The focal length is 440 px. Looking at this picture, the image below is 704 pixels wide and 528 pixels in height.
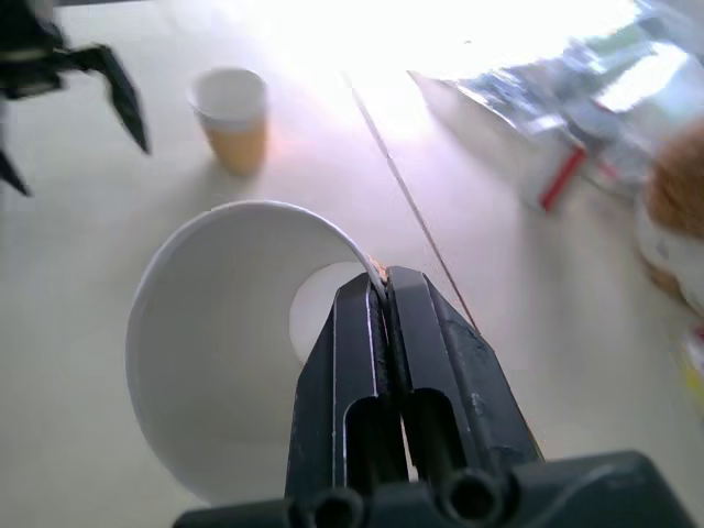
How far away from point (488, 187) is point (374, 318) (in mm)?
451

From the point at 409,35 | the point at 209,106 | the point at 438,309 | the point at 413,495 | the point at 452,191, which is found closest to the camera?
the point at 413,495

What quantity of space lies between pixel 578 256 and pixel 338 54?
396 mm

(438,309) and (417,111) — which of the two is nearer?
(438,309)

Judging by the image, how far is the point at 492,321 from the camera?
15.56 inches

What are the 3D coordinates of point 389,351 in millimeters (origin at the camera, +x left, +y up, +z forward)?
(-7, -15, 73)

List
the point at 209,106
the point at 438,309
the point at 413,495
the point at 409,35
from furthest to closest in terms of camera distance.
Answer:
the point at 409,35
the point at 209,106
the point at 438,309
the point at 413,495

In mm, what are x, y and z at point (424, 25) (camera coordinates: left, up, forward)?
(-118, 361, 655)

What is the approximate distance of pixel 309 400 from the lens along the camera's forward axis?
0.213 ft

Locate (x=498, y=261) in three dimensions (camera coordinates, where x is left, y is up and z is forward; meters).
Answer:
(-0.153, 0.002, 0.435)

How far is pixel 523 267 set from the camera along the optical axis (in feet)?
1.423

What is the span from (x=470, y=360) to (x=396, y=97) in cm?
54.0

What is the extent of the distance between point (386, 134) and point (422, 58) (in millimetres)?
144

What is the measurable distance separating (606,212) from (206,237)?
0.501 m

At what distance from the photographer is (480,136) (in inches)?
21.10

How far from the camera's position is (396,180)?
0.477 metres

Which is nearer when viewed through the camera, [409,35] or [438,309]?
[438,309]

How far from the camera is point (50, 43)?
27.6 centimetres

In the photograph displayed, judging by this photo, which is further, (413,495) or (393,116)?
(393,116)

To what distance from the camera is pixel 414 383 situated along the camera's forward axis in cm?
6.3

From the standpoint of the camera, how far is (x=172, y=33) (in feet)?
1.852

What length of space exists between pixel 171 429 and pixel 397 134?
0.472 metres

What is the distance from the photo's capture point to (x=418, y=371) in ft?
0.210
